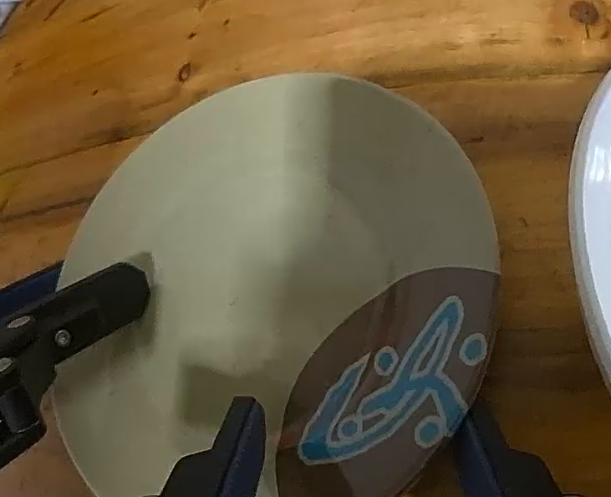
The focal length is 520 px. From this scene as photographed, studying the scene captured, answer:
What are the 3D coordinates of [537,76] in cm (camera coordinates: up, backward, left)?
(5.9, -15.5, -7.7)

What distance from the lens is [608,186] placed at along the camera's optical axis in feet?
0.239

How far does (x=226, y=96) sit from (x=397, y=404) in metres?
0.121

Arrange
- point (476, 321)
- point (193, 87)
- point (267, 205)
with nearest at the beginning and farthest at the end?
point (476, 321) < point (267, 205) < point (193, 87)

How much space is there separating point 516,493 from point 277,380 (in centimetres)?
7.7

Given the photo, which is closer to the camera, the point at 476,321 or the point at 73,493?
the point at 476,321

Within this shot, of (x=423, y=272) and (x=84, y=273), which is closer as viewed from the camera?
(x=423, y=272)

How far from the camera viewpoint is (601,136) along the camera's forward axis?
0.075 metres

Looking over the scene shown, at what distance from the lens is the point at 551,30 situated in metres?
0.160

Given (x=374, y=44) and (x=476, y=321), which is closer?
(x=476, y=321)

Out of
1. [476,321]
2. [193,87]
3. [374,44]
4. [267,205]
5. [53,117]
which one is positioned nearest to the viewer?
[476,321]

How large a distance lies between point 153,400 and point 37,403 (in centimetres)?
5.1

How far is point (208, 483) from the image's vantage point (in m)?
0.085

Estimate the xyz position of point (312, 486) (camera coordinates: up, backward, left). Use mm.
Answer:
(-57, -115, -1)

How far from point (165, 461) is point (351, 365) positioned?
2.46 inches

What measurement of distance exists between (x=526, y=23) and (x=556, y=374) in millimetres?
127

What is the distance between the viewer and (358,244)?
14.5 cm

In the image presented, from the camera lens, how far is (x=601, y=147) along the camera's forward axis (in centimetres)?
7.5

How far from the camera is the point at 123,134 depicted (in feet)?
0.739

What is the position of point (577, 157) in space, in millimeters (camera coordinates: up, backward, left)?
(16, -76, -45)

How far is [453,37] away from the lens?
0.175 m

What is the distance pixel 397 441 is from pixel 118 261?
11.4 cm

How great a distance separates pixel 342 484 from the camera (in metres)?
0.112
